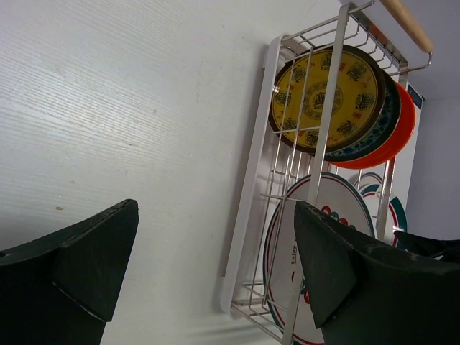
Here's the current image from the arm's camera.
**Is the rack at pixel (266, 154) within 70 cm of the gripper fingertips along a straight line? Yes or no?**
Yes.

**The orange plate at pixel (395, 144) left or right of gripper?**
right

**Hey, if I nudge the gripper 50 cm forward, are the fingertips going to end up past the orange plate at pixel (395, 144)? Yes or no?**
Yes.

